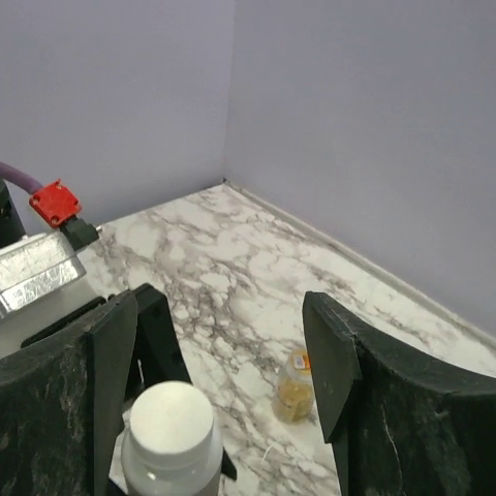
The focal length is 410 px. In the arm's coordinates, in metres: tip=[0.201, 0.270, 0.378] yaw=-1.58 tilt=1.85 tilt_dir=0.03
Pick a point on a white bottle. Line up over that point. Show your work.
White bottle: pixel (173, 443)
Going straight down, the gripper lands at: (206, 415)
Error right in the image: about -0.014 m
Error up in the image: about -0.015 m
Image right, in the arm's axes = (cos(yaw), sin(yaw)) = (cos(-1.58), sin(-1.58)) = (-0.009, -1.000)
Image up, in the arm's axes = (-sin(yaw), cos(yaw)) = (1.000, -0.009)
Move = error right * image right + error up * image up = -0.014 * (-0.009, -1.000) + (-0.015) * (1.000, -0.009) = (-0.015, 0.014) m
Target = tip + move = (0.201, 0.270) + (-0.015, 0.014) = (0.186, 0.284) m
Distance to move = sqrt((-0.015)^2 + 0.014^2) = 0.021 m
Lined up to begin with (within 0.02 m)? 0.021 >= 0.02, so no
